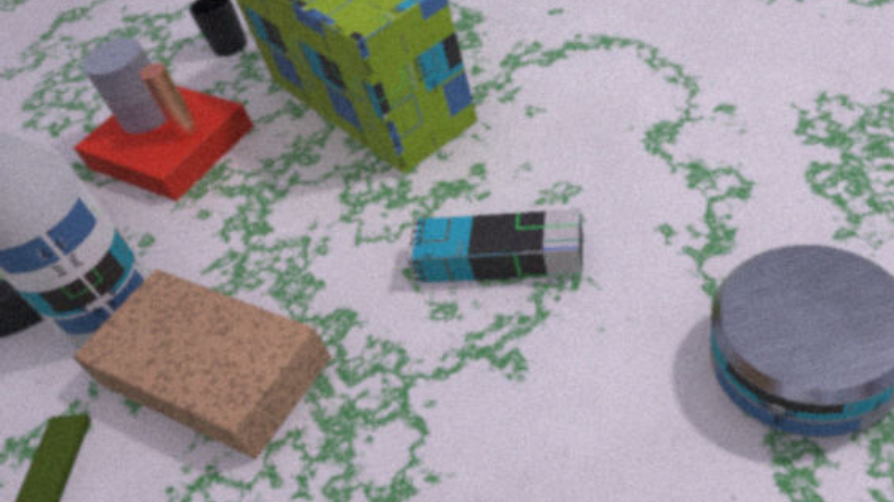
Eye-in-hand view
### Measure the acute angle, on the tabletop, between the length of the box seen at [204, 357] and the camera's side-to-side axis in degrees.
31

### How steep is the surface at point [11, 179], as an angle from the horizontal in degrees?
60

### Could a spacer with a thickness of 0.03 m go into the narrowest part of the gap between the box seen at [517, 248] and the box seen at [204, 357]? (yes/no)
yes

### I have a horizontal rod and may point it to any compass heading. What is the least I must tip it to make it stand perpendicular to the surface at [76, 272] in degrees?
0

